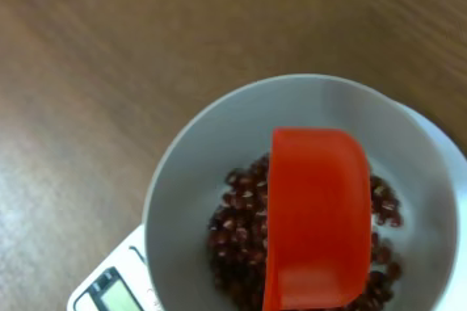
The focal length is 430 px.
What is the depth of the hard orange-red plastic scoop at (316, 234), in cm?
11.1
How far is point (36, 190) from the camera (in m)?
0.297
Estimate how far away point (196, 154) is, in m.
0.187
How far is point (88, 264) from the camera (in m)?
0.273
